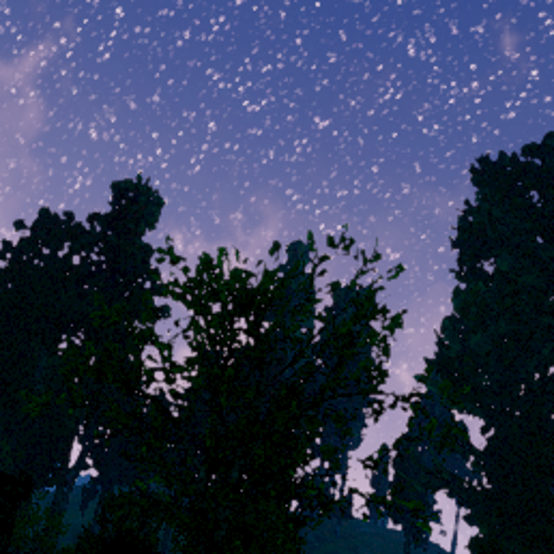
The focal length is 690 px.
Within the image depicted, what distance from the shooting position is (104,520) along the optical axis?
204ft

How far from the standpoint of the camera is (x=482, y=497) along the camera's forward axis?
7933 cm

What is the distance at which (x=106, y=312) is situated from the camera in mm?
21966

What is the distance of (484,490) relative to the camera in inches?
3218

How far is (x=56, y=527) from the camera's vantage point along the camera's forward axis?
228ft
